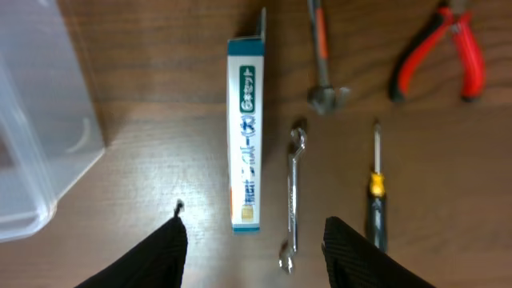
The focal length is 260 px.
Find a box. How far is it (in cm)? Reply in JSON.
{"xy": [246, 48], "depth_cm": 14.6}
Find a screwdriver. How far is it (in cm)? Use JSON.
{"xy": [376, 225], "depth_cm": 26.9}
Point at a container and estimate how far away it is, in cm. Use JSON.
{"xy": [52, 147], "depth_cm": 23.5}
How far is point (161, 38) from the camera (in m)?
0.212
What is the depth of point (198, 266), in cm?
29.1
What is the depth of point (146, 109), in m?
0.230
